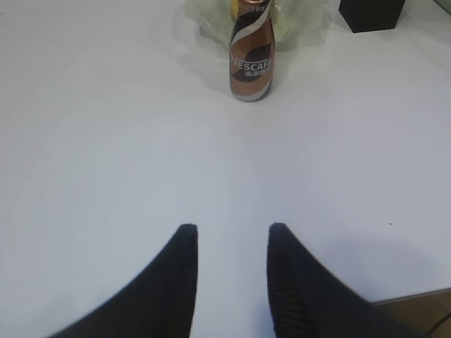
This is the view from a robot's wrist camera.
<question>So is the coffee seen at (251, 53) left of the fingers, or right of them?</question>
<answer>right</answer>
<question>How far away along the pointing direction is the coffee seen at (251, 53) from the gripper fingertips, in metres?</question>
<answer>0.326</answer>
